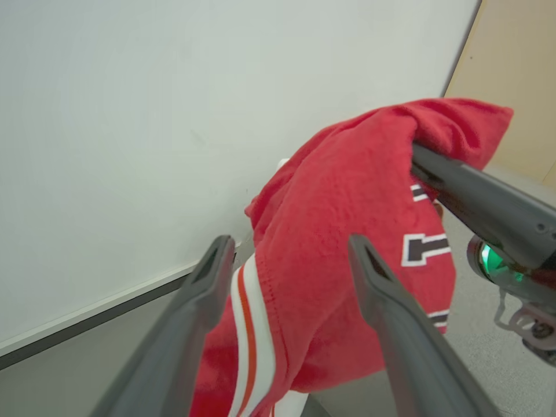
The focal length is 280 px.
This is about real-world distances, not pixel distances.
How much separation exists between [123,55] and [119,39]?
2.4cm

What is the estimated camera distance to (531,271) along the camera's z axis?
117 millimetres

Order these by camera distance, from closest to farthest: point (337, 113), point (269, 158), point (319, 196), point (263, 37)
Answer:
point (319, 196) → point (263, 37) → point (269, 158) → point (337, 113)

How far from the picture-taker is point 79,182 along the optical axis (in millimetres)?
513

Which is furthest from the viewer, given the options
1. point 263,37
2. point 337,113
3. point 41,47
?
point 337,113

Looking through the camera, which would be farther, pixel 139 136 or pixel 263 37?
pixel 263 37

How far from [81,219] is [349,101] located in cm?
85.9

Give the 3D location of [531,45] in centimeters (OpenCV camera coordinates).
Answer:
(93.7, -60.5, 100.1)

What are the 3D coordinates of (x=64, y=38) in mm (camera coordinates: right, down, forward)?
(-315, -252, 418)

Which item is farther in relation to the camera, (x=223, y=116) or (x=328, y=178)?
(x=223, y=116)

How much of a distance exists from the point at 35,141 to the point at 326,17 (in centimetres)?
71.0

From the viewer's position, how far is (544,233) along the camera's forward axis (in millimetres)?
111

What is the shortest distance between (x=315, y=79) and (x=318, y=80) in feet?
0.039

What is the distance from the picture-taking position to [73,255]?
1.838ft

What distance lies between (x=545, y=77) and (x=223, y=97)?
1.164 meters

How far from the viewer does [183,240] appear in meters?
0.746

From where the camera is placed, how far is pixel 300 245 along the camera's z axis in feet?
0.418

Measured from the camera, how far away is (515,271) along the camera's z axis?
0.416 ft

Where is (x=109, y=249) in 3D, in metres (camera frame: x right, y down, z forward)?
(-0.365, 0.090, 0.612)

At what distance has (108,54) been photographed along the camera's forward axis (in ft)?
1.523

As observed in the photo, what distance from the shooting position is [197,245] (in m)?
0.791

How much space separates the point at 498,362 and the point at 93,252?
28.65 inches

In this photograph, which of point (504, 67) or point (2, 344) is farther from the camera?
point (504, 67)
